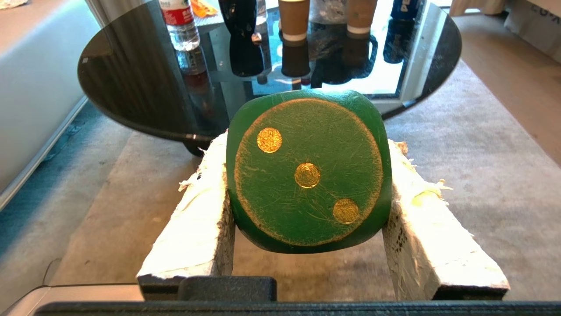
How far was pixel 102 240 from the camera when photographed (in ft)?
2.689

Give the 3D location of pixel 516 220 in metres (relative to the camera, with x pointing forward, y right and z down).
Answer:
(0.779, 0.676, 0.168)

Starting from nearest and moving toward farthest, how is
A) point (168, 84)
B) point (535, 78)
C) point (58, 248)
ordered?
point (168, 84)
point (58, 248)
point (535, 78)

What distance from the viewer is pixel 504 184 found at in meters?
0.863

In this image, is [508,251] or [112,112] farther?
[508,251]

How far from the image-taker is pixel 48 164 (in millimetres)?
1046

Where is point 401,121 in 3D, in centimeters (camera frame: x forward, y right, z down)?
(108.8, 48.0, -15.5)

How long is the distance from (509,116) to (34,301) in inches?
58.96

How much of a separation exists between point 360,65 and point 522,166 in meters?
0.743

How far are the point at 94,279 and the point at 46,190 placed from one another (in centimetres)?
44.3

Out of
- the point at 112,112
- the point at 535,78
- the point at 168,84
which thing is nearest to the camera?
the point at 112,112

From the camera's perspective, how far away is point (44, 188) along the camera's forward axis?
3.179 ft

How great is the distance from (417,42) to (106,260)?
0.979 meters

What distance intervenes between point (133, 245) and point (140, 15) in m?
0.694

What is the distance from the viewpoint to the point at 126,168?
1011 millimetres

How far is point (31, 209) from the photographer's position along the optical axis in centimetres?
91.1

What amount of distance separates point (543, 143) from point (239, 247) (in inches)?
43.69

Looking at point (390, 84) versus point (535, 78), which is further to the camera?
point (535, 78)

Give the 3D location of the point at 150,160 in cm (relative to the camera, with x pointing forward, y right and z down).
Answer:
(103.2, -47.0, 0.0)

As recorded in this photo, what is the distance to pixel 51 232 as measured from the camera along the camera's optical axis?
84.9 cm

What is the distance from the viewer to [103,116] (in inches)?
48.36

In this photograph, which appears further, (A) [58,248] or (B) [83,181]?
(B) [83,181]

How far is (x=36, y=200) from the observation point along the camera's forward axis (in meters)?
0.935
